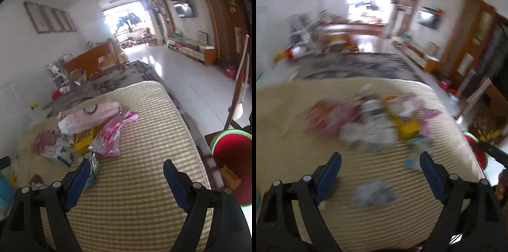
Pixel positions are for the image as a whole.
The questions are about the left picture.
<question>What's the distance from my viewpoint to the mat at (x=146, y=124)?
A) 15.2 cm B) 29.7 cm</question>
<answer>B)</answer>
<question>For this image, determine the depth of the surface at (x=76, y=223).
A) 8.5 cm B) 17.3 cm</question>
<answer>B)</answer>
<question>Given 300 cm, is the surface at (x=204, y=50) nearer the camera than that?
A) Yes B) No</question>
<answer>A)</answer>
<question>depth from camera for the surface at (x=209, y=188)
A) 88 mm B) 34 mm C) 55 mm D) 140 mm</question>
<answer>D)</answer>
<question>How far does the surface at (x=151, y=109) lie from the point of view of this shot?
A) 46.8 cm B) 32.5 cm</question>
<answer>B)</answer>
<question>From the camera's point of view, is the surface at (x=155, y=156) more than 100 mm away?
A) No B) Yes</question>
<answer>B)</answer>
